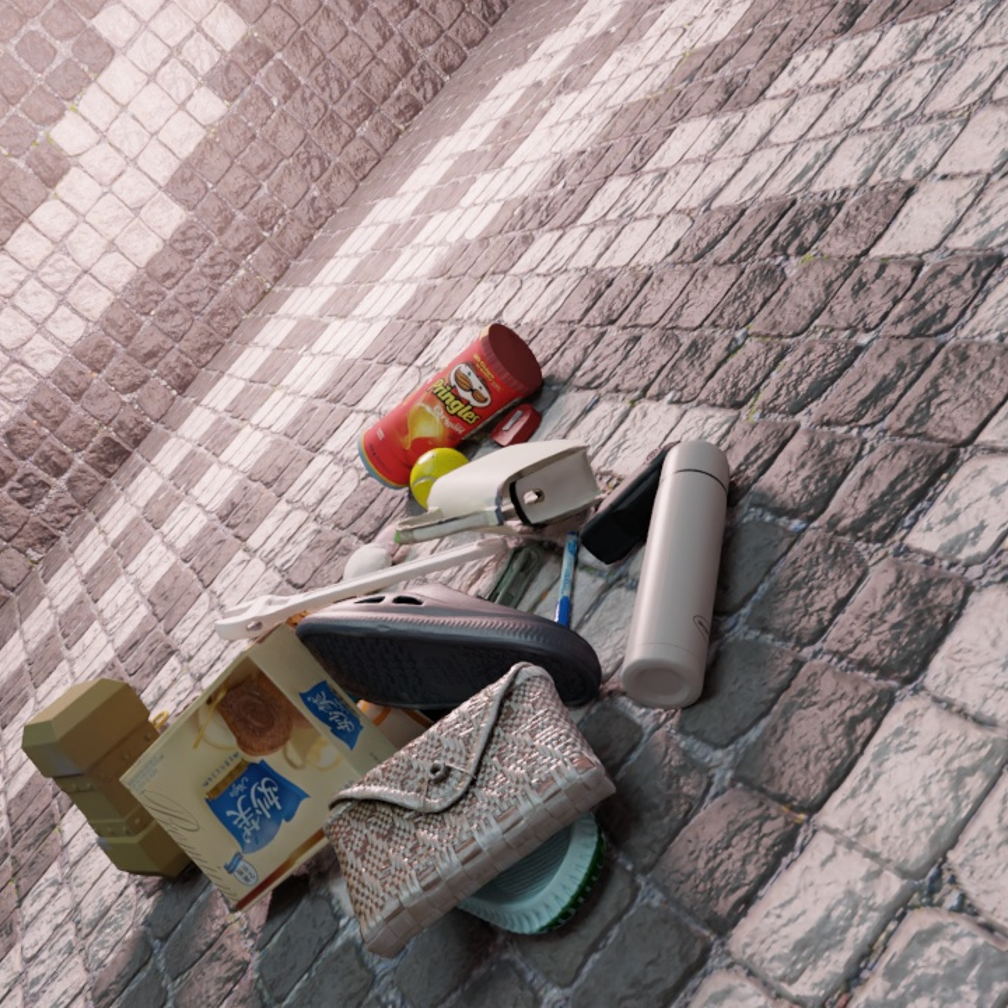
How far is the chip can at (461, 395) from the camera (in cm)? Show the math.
Opposite edges: (372, 477), (528, 345)
Actual size across the view: about 22.6 cm
Apparent size = sqrt((528 - 372)^2 + (477 - 345)^2) = 204 px
Focal length: about 1280 px
Depth = focal length * actual size / apparent size = 1280 * 22.6 / 204 = 141.8 cm
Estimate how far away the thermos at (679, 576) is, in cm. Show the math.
Opposite edges: (704, 440), (655, 708)
Actual size across the view: about 19.0 cm
Apparent size = sqrt((704 - 655)^2 + (708 - 440)^2) = 272 px
Depth = focal length * actual size / apparent size = 1280 * 19.0 / 272 = 89.4 cm
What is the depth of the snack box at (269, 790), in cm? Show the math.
Opposite edges: (175, 842), (345, 693)
Actual size across the view: about 18.0 cm
Apparent size = sqrt((345 - 175)^2 + (842 - 693)^2) = 226 px
Depth = focal length * actual size / apparent size = 1280 * 18.0 / 226 = 101.9 cm
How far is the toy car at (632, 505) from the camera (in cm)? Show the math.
Opposite edges: (579, 538), (674, 446)
Actual size across the view: about 10.4 cm
Apparent size = sqrt((674 - 579)^2 + (538 - 446)^2) = 132 px
Depth = focal length * actual size / apparent size = 1280 * 10.4 / 132 = 100.8 cm
